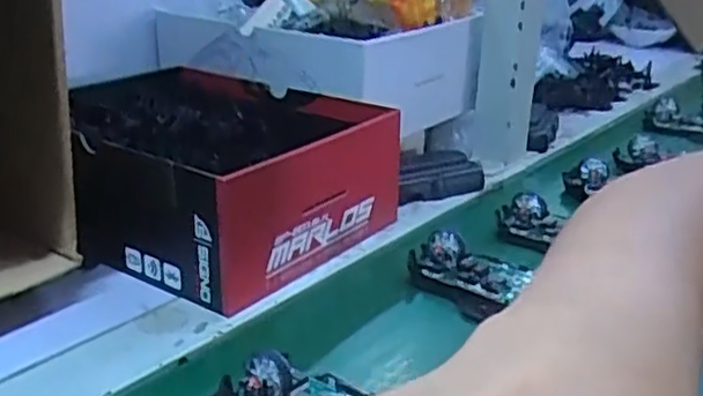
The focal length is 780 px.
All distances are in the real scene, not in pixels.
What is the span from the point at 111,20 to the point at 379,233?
1.110 ft

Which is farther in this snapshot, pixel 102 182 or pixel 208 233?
pixel 102 182

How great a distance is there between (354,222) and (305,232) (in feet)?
0.201

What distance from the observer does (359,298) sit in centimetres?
49.9

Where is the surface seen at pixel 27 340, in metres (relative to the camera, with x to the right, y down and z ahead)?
(-0.182, 0.080, 0.436)

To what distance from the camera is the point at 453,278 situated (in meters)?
0.493

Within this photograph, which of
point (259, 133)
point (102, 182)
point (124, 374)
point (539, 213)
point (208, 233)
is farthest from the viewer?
point (259, 133)

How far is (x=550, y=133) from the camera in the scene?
0.763 metres

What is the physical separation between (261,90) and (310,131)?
0.192 ft

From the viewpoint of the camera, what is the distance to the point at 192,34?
0.680 m

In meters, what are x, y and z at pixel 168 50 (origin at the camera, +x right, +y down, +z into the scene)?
(-0.164, -0.133, 0.696)

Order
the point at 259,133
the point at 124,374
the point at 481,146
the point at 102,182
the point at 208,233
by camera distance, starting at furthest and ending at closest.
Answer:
the point at 481,146 → the point at 259,133 → the point at 102,182 → the point at 208,233 → the point at 124,374

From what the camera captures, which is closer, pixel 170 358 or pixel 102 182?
pixel 170 358

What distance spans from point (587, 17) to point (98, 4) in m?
0.804

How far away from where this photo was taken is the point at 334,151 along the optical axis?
0.515 meters

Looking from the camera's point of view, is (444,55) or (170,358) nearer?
(170,358)

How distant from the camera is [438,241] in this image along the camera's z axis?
51.0cm

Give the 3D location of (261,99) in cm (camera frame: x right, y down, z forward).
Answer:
(-7.4, -8.1, 64.1)

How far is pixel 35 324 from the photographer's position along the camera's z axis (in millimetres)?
448

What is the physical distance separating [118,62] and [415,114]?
0.281 meters

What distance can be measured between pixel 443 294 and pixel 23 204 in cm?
27.0

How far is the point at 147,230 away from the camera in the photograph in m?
0.494

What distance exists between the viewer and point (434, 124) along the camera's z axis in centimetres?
68.0
